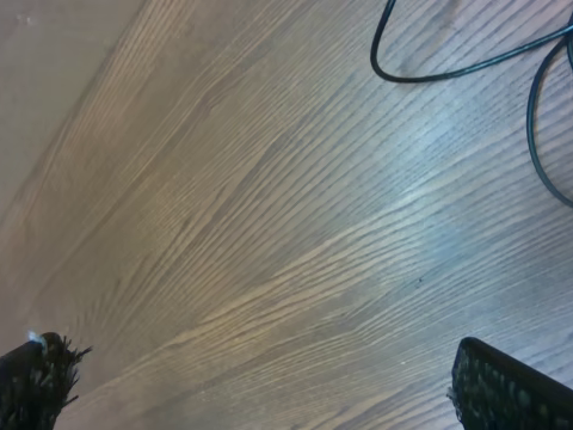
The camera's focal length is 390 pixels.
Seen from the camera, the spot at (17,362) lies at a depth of 2.9 inches.
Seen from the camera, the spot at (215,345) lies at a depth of 19.9 inches.
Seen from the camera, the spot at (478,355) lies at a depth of 3.4 inches.
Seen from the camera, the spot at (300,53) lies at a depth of 15.4 inches.
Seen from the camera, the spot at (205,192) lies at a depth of 18.7 inches.
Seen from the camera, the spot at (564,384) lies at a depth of 12.9 inches.
